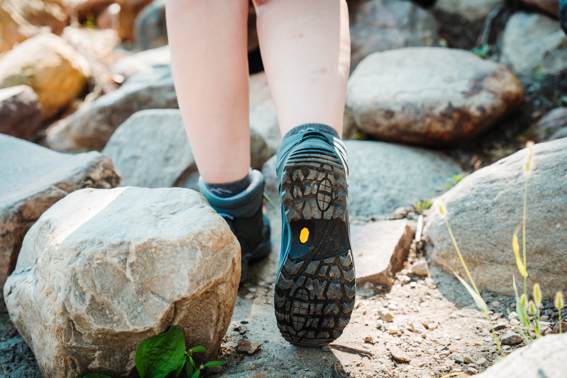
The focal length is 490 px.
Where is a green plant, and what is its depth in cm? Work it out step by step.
Position in the image: (468, 287)
Endpoints: (439, 206), (503, 356)
Size in the image = sqrt((503 - 439)^2 + (356 - 206)^2) = 163 px
Real size: about 17.9 cm
Distance from the camera = focal length * real size / size in the image = 490 * 17.9 / 163 = 53.8 cm
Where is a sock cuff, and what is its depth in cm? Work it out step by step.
Position in the image: (312, 129)
Endpoints: (286, 132), (335, 130)
Size in the image = sqrt((335 - 286)^2 + (132 - 130)^2) = 49 px
Real size: about 6.9 cm
Distance from the camera = focal length * real size / size in the image = 490 * 6.9 / 49 = 69.0 cm
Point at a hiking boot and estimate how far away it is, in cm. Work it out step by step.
Position in the image: (315, 240)
Endpoints: (313, 131), (315, 346)
Size in the image = sqrt((315 - 313)^2 + (346 - 131)^2) = 215 px
Real size: about 28.4 cm
Distance from the camera = focal length * real size / size in the image = 490 * 28.4 / 215 = 64.7 cm
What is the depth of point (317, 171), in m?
0.643
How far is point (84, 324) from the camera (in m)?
0.599
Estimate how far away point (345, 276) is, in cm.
65.3
